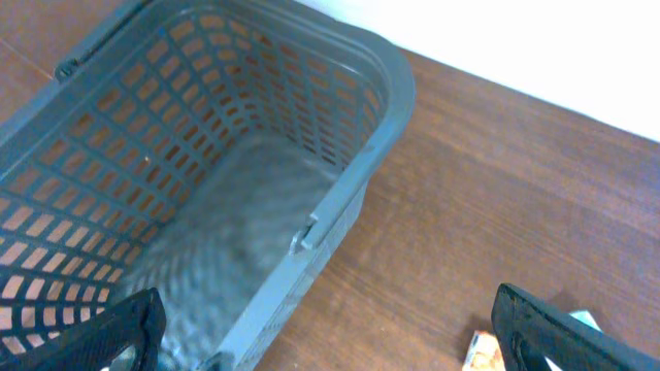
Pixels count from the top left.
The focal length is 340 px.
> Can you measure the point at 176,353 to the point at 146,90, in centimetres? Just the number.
33.4
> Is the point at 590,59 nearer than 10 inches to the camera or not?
No
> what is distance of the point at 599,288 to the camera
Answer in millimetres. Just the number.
436
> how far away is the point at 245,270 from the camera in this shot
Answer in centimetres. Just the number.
47.0
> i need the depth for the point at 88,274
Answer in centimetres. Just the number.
41.8
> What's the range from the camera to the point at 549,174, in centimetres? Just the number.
50.2
